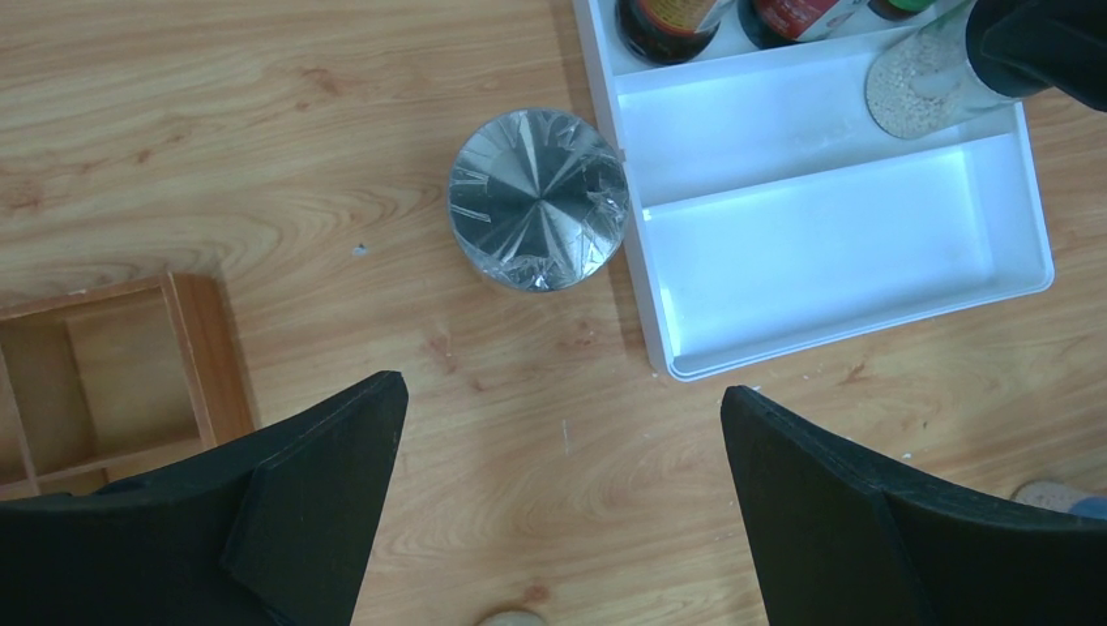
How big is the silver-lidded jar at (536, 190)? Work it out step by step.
Physical span ≈ 6.7 cm
Endpoints: (525, 110), (551, 290)
Span in pixels = √((551 - 525)² + (290 - 110)²) = 182 px
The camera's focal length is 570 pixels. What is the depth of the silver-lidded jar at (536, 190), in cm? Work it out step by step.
Distance from the camera = focal length × physical span / span in pixels = 570 × 6.7 / 182 = 21.0 cm
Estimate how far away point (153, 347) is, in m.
0.331
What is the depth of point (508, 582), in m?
0.364
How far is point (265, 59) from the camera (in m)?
0.341
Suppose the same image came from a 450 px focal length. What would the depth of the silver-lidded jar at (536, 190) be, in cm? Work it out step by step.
Distance from the camera = focal length × physical span / span in pixels = 450 × 6.7 / 182 = 16.6 cm
